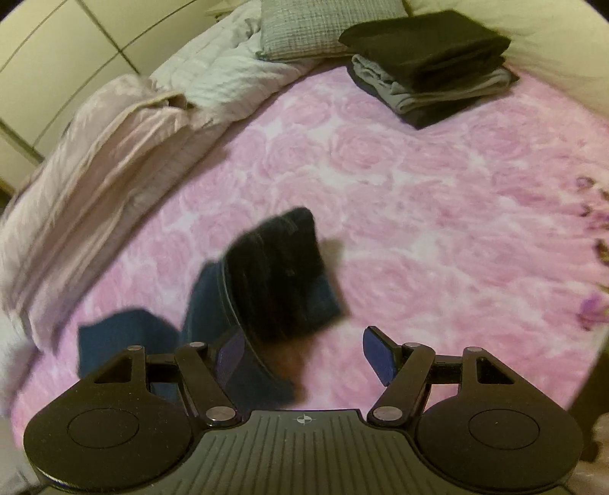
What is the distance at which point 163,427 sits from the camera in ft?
0.16

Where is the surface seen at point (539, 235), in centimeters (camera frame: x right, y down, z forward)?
(33.5, -4.3, 30.6)

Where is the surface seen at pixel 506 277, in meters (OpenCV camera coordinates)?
(0.264, 0.016, 0.308)

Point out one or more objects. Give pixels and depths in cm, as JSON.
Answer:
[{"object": "jeans", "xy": [274, 277], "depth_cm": 33.8}, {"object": "grey cushion", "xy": [315, 27], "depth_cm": 48.1}]

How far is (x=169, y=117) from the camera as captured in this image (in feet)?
1.47

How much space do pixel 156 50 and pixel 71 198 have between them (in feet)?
4.81

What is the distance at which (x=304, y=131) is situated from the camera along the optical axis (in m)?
0.50

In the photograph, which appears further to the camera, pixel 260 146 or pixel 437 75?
pixel 260 146

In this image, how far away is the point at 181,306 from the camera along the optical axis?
0.44 m

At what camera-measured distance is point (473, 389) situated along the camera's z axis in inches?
2.42

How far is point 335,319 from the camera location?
0.36 meters

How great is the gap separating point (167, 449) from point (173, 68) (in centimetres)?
102.3

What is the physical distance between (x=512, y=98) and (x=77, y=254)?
98.2 cm

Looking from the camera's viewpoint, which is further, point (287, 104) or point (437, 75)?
point (287, 104)

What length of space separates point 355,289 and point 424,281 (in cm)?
9.2

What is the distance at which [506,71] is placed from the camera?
37.9 cm

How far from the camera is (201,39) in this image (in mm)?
692
